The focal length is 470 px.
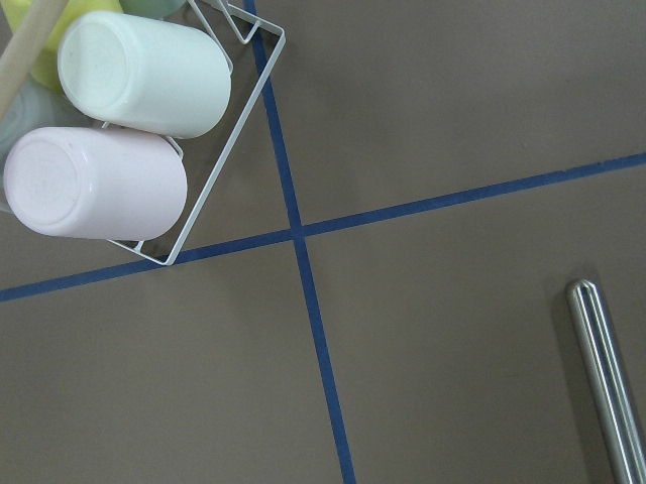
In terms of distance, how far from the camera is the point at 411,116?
0.407 metres

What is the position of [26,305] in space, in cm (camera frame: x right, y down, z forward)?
(-25.1, 5.1, 39.5)

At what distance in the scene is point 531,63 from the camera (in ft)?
1.345

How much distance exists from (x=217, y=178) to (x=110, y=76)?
0.516 feet

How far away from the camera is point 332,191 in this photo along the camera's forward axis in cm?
40.2

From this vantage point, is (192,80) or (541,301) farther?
(541,301)

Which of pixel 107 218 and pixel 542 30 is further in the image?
pixel 542 30

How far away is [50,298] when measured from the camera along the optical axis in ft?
1.298

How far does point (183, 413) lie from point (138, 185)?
0.208m

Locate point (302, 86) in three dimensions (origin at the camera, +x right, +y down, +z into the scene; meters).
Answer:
(-0.019, -0.139, 0.411)

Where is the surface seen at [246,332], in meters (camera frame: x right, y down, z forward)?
(-0.064, 0.073, 0.391)

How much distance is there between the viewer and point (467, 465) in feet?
1.243

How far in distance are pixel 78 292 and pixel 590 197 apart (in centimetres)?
44.1

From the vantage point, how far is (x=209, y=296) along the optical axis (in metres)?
0.394

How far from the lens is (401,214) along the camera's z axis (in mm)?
400

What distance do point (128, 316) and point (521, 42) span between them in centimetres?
41.3

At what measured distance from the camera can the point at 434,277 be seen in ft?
1.291

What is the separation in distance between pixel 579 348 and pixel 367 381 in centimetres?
17.6

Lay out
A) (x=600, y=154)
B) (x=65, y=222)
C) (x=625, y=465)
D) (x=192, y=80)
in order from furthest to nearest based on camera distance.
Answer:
(x=600, y=154) → (x=625, y=465) → (x=192, y=80) → (x=65, y=222)

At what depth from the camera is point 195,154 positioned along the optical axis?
15.97 inches

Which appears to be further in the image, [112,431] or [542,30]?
[542,30]

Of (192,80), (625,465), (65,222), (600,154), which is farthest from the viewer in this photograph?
(600,154)

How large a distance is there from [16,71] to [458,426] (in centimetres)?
38.4
